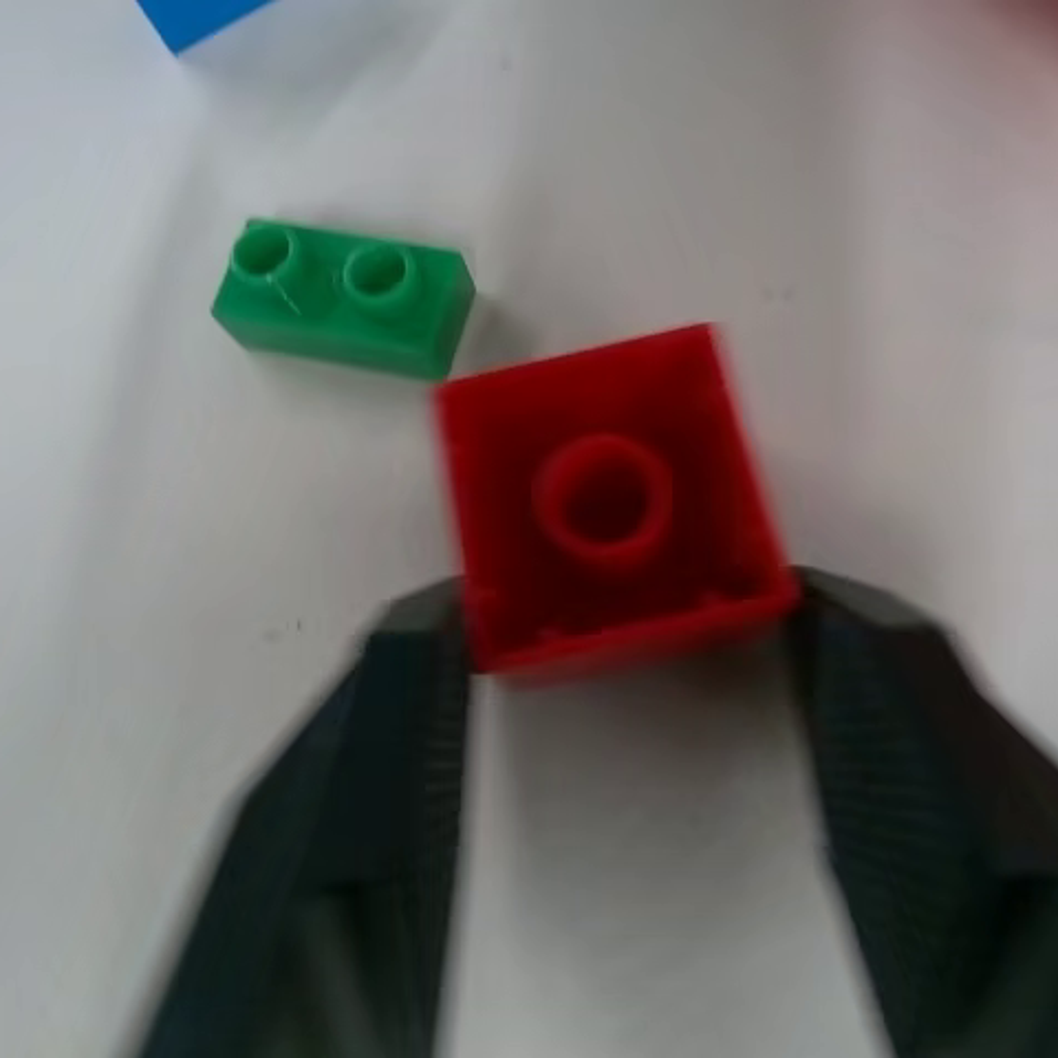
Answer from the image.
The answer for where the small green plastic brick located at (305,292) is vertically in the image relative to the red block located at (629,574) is up.
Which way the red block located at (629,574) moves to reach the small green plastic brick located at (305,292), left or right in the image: left.
